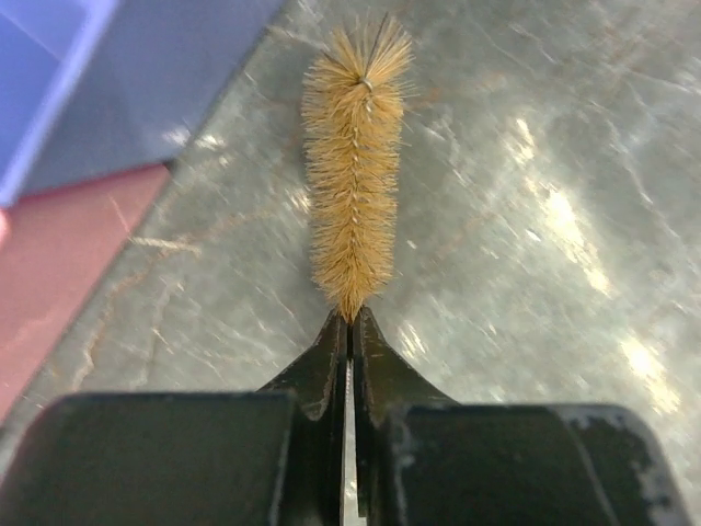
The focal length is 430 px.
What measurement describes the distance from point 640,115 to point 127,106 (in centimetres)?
14.5

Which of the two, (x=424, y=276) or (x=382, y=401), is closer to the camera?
(x=382, y=401)

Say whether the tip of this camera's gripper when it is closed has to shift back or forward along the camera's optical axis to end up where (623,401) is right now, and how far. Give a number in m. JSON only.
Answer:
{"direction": "forward", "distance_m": 0.020}

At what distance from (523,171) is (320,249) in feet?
0.233

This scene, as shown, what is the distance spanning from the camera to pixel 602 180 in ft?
0.461

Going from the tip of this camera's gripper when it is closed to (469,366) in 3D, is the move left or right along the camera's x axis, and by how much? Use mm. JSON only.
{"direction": "right", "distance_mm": 45}

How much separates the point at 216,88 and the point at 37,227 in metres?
0.082

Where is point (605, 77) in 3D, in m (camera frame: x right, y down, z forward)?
(0.076, -0.057, 0.130)

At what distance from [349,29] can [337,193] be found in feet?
0.165

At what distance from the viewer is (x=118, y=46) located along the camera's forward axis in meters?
0.072

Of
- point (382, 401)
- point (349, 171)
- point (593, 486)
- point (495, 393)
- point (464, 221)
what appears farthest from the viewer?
point (495, 393)

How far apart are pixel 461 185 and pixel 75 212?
0.434ft

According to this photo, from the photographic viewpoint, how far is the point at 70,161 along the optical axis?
0.084 metres

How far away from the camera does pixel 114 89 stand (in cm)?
8.0

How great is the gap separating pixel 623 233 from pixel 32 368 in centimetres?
22.8

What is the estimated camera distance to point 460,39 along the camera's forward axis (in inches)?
5.05

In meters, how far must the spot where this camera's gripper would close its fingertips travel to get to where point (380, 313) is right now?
0.015

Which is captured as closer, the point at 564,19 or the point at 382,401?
the point at 382,401

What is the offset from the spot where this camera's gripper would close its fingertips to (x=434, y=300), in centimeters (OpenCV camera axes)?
(3.0, -0.5, 0.8)

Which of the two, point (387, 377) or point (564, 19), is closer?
point (387, 377)

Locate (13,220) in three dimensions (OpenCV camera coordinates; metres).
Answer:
(-0.120, -0.015, 0.148)

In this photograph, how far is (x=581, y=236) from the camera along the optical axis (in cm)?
14.7

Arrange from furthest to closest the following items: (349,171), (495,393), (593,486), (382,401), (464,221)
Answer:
(495,393)
(464,221)
(349,171)
(382,401)
(593,486)

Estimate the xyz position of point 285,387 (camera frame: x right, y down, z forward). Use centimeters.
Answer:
(-1.3, 2.3, 8.0)

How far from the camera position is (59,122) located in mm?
72

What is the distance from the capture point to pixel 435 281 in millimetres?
155

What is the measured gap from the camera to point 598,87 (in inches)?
5.16
